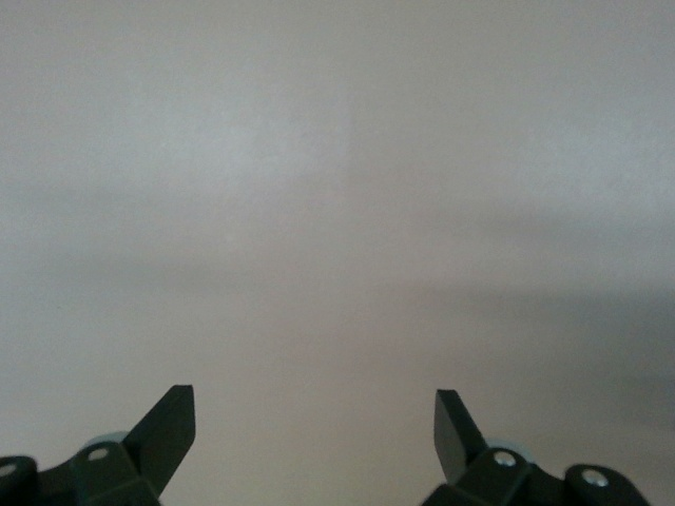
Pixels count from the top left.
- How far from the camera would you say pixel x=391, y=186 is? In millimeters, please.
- The camera is 473 mm from pixel x=391, y=186.
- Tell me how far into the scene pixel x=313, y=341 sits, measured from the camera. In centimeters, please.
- About 51.8 cm.
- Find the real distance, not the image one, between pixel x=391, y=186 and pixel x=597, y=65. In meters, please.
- Roughly 0.247 m in a straight line.
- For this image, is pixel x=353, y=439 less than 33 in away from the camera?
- yes
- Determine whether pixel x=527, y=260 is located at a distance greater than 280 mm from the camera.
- yes
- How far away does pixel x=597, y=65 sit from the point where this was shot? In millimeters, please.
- The camera is 426 mm from pixel x=597, y=65.
